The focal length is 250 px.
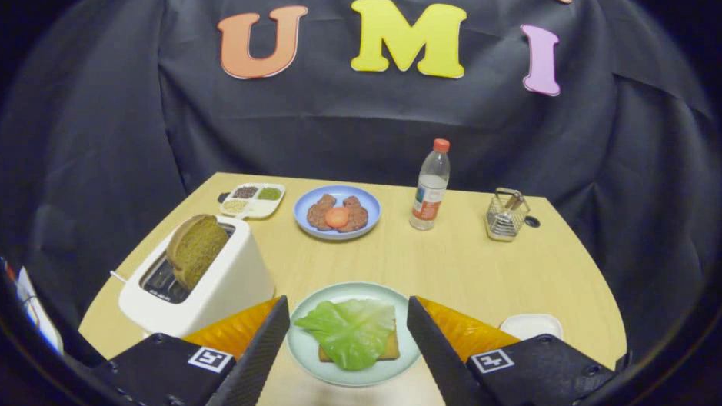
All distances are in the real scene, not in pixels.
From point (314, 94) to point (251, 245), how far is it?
0.612 meters

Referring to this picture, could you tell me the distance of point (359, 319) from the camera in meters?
0.324

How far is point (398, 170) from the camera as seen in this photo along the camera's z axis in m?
0.832

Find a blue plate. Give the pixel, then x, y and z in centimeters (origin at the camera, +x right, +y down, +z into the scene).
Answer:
(306, 223), at (-12.3, 5.3, 55.1)

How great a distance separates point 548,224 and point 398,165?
0.541 metres

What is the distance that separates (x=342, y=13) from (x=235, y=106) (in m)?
0.506

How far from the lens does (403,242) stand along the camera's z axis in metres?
0.527

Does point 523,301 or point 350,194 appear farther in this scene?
point 350,194

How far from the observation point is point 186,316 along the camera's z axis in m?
0.166

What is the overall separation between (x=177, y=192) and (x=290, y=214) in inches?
24.89

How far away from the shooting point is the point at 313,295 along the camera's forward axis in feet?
1.187

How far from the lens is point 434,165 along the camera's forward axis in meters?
0.471

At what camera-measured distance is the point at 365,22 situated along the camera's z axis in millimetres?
553

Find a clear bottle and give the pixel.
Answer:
[430, 188]

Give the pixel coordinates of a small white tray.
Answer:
(531, 325)

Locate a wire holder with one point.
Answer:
[507,216]

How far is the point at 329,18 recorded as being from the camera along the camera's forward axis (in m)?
0.547

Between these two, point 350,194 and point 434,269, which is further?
point 350,194

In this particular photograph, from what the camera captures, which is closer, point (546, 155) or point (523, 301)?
point (523, 301)

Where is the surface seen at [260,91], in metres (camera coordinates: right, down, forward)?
(-0.330, -0.419, 0.686)

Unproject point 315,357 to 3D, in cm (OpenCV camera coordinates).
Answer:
(-6.1, 24.6, 27.4)

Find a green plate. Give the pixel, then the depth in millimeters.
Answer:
[309,354], 276 millimeters

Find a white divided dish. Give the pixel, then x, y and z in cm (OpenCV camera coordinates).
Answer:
(251, 212), at (-26.4, 2.8, 55.7)
